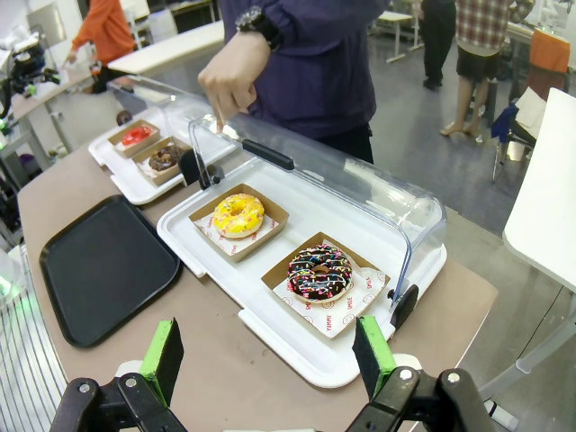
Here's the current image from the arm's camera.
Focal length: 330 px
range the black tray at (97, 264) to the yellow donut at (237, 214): 302 mm
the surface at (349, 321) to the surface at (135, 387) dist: 377 mm
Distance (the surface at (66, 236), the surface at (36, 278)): 127 mm
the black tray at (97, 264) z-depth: 564 mm
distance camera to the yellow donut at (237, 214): 576 mm
